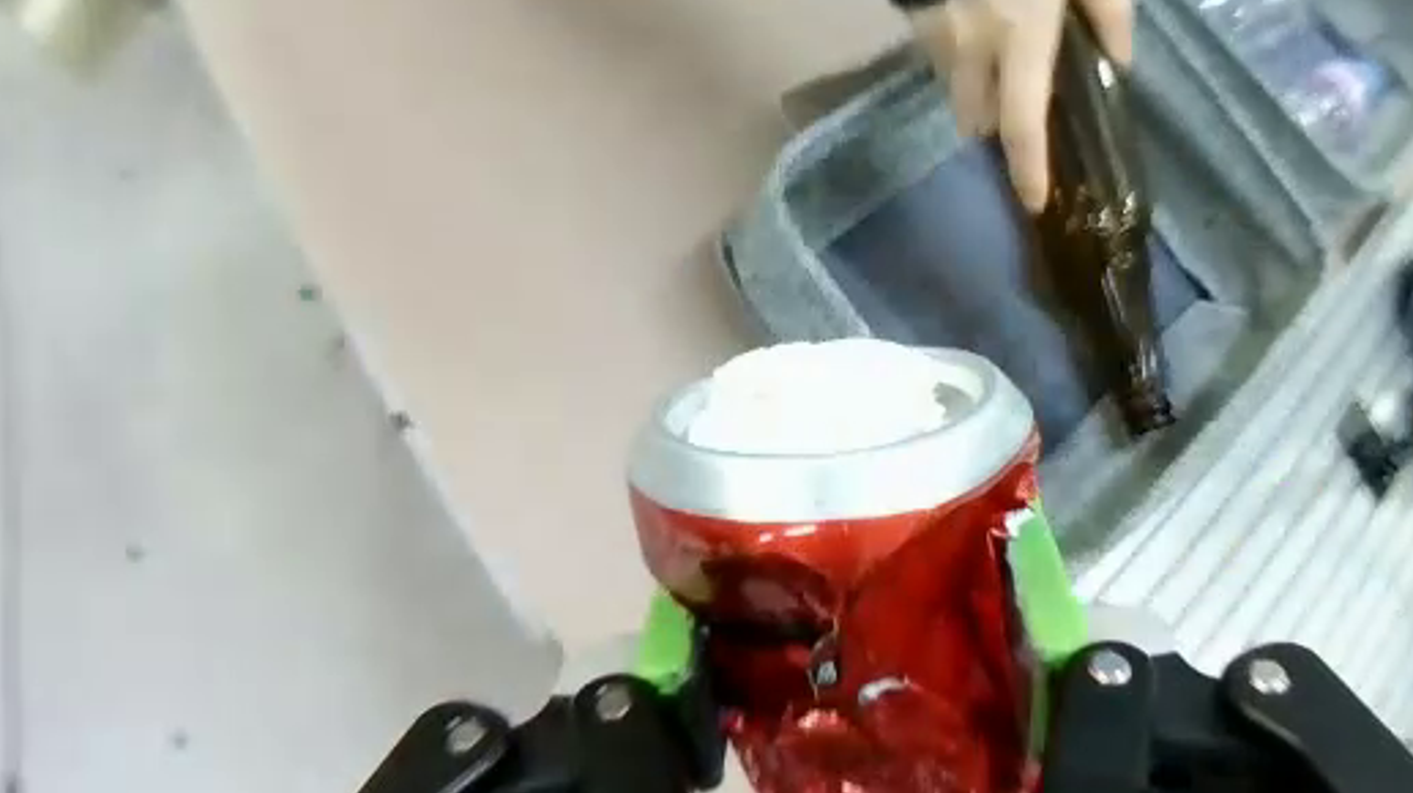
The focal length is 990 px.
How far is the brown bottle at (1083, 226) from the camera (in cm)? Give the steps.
Real span ≈ 6.0 cm
Edge pixels: (1040, 232), (1148, 219)
Span in the image = √((1148 − 1040)² + (232 − 219)²) = 109 px
Distance = focal length × real span / span in the image = 990 × 6.0 / 109 = 54.5 cm
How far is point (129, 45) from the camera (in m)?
1.209
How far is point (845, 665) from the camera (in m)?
0.116
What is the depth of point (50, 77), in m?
1.141
